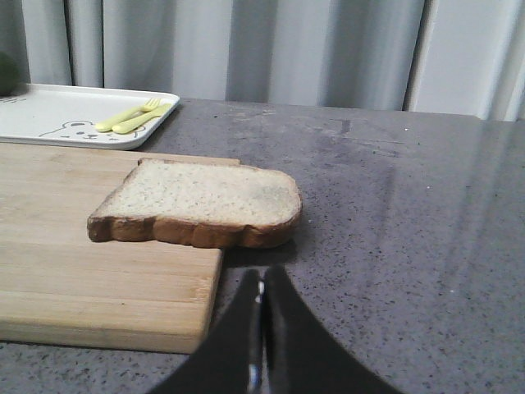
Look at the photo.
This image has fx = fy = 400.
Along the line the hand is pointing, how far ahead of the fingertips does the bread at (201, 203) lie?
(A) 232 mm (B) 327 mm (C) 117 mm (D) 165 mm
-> D
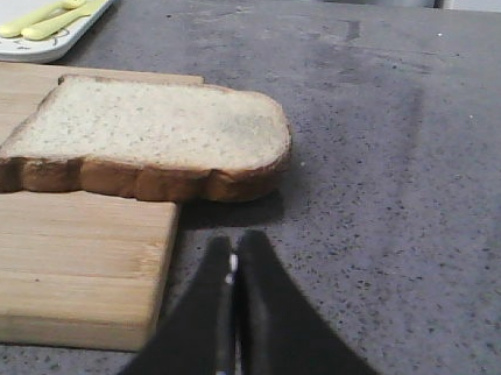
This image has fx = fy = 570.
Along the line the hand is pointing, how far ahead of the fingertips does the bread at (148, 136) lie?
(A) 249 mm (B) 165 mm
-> B
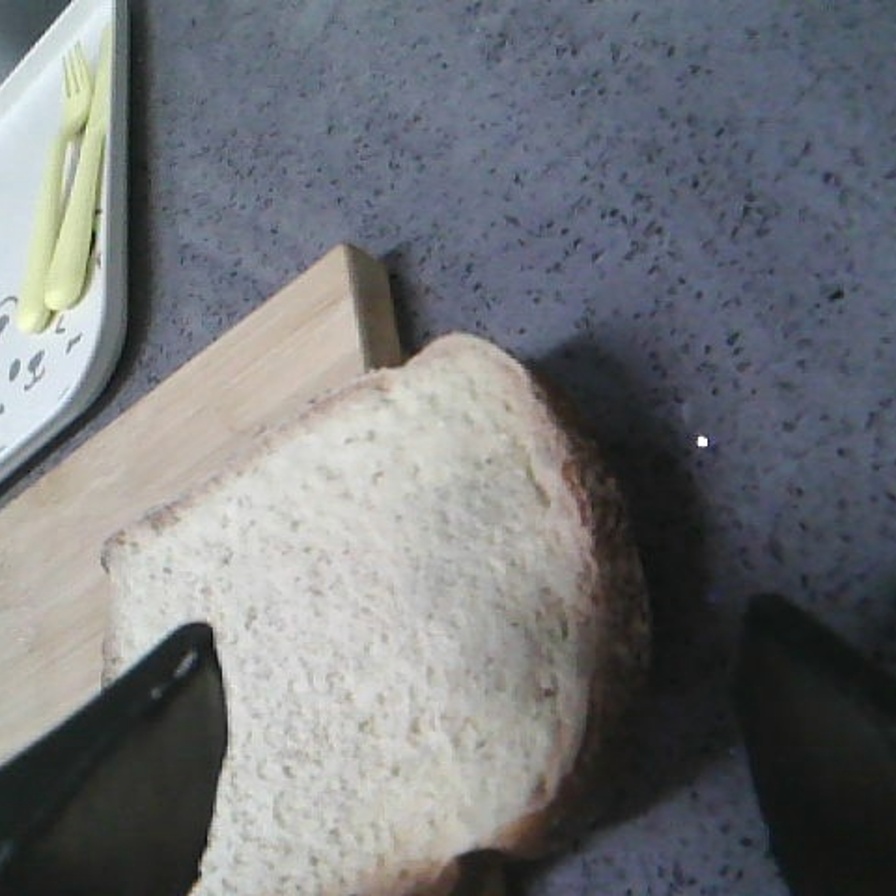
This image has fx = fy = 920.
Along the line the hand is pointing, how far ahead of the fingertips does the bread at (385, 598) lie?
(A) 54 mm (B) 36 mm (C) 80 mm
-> A
